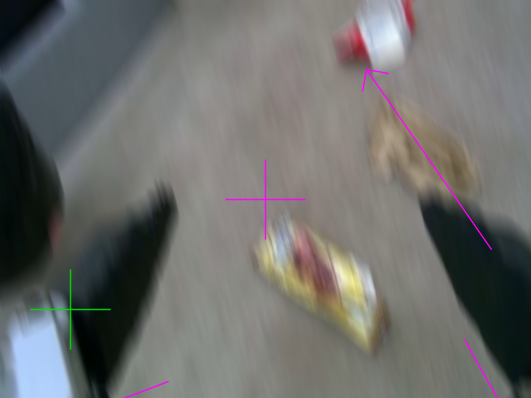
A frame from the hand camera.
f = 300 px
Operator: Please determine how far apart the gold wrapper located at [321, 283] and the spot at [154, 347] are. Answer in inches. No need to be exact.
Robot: approx. 10 inches
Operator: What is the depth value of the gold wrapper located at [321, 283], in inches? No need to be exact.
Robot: approx. 16 inches
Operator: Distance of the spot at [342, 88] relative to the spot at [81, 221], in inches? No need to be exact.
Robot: approx. 23 inches
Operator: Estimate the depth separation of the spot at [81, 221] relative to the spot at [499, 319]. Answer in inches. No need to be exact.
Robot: approx. 23 inches
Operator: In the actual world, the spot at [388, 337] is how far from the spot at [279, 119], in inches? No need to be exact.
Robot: approx. 14 inches
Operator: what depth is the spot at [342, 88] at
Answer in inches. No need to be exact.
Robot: approx. 23 inches
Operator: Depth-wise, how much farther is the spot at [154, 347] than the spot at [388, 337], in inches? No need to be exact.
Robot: approx. 4 inches
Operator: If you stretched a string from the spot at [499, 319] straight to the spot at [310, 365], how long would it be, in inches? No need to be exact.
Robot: approx. 13 inches
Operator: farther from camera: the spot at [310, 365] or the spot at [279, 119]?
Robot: the spot at [279, 119]
